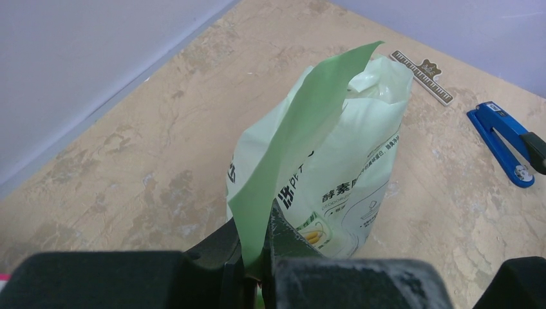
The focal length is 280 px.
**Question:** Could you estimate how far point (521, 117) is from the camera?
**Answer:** 50.9 cm from the camera.

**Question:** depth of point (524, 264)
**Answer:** Close to 8.6 cm.

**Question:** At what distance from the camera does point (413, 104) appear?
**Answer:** 50.6 cm or so.

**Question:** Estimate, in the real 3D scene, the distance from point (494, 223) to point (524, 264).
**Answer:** 41.5 cm

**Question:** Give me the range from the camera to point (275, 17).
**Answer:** 59.6 cm, roughly.

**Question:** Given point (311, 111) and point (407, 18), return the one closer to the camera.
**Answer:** The nearer one is point (311, 111).

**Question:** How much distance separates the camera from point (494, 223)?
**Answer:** Close to 41.1 cm.

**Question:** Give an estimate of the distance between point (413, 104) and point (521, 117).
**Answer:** Around 20.7 cm.

